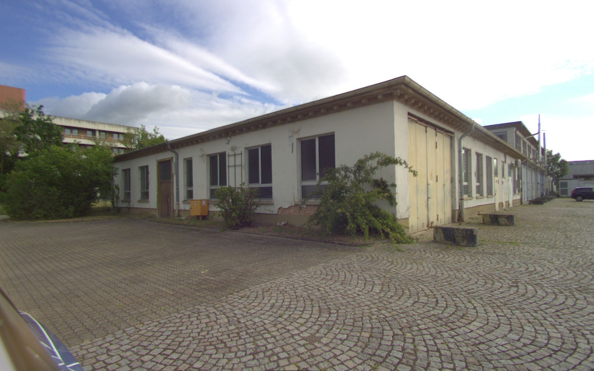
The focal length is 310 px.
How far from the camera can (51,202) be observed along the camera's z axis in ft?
60.2

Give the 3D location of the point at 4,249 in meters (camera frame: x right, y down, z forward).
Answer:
(-8.27, 1.82, 8.88)

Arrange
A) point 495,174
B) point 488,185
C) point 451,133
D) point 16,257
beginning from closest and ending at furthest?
point 16,257 → point 451,133 → point 488,185 → point 495,174

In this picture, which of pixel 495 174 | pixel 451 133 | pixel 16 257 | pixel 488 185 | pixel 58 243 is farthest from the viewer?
pixel 495 174

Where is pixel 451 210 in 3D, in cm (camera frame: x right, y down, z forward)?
(648, 104, 1256)

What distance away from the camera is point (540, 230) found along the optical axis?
33.3 feet

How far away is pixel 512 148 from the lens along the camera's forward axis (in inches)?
835

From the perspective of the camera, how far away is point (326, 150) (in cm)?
1784

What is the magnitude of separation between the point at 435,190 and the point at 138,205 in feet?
59.3

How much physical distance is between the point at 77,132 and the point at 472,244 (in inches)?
2987

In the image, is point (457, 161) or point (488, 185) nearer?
point (457, 161)

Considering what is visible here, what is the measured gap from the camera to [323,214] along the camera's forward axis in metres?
9.40

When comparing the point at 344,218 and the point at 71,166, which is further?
the point at 71,166

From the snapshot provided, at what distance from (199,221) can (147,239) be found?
4.90 metres

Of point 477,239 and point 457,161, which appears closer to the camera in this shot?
point 477,239

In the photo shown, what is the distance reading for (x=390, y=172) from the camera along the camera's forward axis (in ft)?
28.2

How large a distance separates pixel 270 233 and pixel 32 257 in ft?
19.8

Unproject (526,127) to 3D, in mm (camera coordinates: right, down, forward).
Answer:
(22679, -5362, 29907)

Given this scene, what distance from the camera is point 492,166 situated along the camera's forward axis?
724 inches

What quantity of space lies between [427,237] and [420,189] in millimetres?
1620

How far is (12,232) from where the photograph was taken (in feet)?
43.2

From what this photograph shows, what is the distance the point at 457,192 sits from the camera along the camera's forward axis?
1277 cm

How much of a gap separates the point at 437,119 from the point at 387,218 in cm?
491
